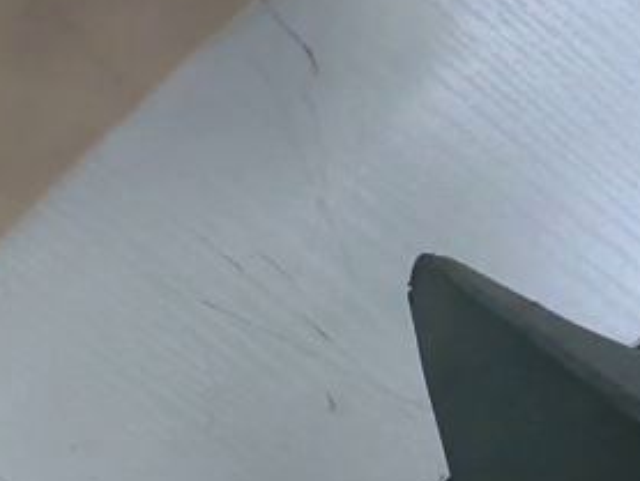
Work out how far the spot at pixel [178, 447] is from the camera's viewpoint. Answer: 10.1 inches.
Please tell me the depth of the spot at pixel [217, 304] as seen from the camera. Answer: 9.1 inches.
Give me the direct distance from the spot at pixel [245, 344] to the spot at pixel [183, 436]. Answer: 1.5 inches.
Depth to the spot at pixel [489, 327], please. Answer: 4.8 inches.
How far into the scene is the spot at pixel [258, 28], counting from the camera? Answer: 7.6 inches.
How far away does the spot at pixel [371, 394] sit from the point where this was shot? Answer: 9.6 inches.
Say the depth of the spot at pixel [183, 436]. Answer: 10.0 inches.
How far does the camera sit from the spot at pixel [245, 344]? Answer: 9.3 inches.
